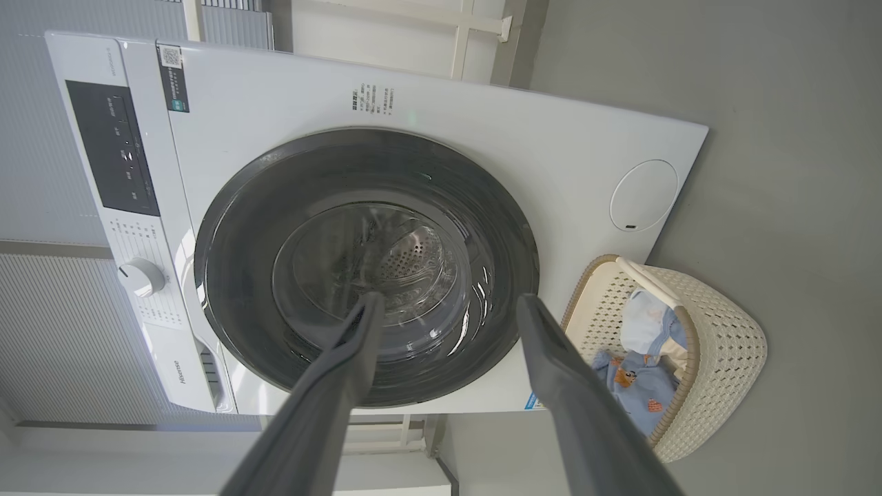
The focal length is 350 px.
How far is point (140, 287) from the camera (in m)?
0.483
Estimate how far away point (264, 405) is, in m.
0.602
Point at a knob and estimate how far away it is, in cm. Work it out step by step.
Pixel: (142, 277)
Endpoints: (131, 259), (152, 294)
Span in the image = √((152 − 131)² + (294 − 259)²) = 41 px
Physical span ≈ 5.5 cm
Distance from the camera = focal length × physical span ÷ span in the image = 350 × 5.5 ÷ 41 = 47.0 cm
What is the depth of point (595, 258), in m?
0.538
